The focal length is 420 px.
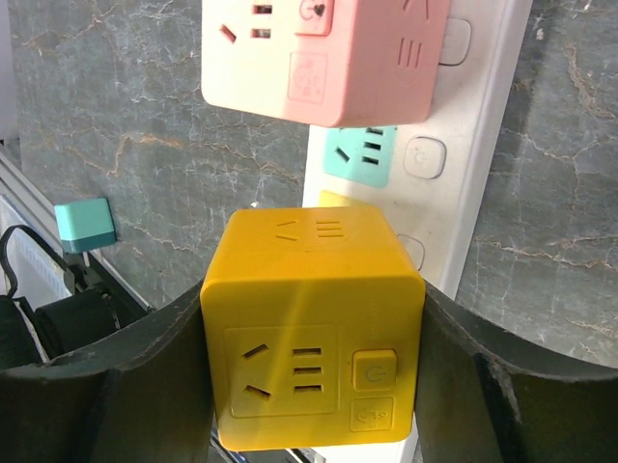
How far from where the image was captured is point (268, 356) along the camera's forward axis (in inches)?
4.38

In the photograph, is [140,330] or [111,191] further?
[111,191]

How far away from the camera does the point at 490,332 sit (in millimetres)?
90

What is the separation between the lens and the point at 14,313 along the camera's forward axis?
0.355 meters

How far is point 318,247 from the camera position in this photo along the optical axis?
0.407 feet

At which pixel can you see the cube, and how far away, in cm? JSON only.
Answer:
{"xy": [323, 58], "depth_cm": 11.1}

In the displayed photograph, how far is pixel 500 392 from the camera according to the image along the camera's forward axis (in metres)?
0.065

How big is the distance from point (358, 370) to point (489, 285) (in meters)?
0.104

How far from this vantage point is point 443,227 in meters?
0.165

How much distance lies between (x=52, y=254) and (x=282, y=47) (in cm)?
50.0

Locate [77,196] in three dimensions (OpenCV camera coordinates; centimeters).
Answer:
(-23.8, -3.6, 43.5)

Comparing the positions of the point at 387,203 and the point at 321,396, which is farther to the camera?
the point at 387,203

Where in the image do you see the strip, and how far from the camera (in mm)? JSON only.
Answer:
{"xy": [453, 193], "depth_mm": 159}

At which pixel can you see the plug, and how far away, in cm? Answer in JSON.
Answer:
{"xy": [313, 327], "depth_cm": 10.9}

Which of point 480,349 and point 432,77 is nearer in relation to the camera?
point 480,349

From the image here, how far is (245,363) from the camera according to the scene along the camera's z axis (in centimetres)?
11.2

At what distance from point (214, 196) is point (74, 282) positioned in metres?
0.261

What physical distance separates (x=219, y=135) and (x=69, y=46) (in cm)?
20.3

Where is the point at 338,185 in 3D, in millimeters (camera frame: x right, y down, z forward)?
(14, -21, 191)

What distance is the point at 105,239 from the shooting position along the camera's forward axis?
1.295 feet
